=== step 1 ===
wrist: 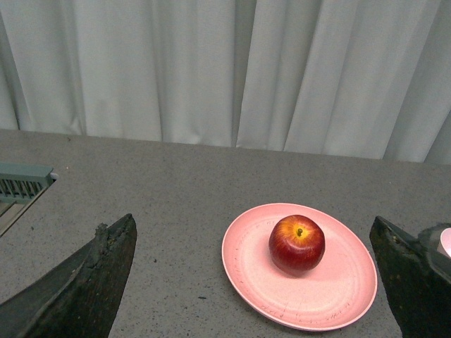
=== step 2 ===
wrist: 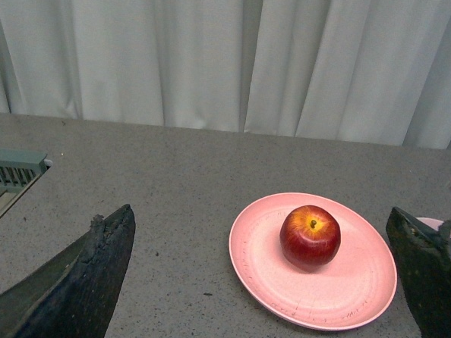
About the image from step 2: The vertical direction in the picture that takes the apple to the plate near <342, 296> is down.
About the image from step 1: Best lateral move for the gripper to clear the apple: left.
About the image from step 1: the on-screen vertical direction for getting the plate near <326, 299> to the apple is up
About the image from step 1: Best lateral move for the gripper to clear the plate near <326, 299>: left.
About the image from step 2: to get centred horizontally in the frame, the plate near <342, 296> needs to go left.
